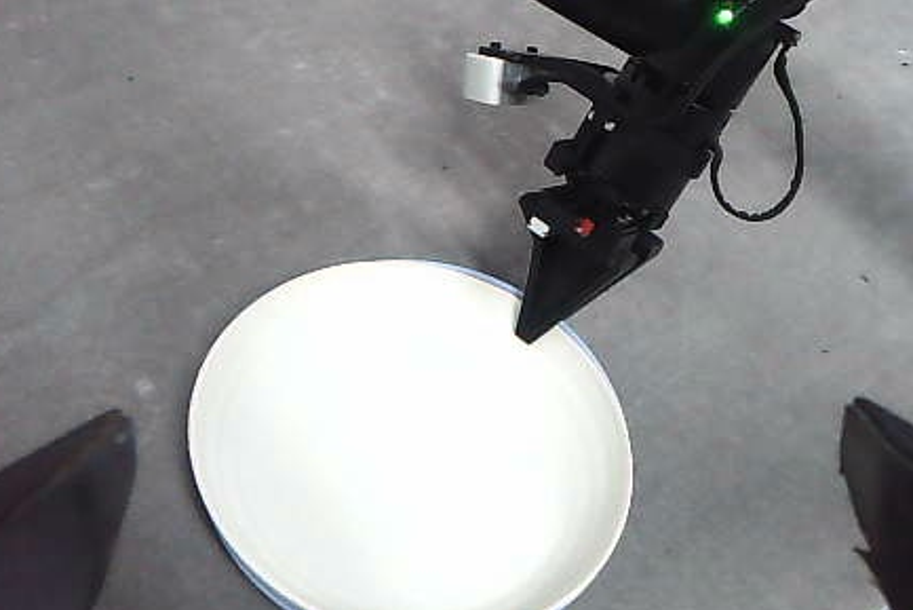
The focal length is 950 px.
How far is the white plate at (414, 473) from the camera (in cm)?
44.6
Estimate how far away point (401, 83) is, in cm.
64.7
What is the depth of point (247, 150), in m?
0.578
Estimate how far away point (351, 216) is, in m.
0.557
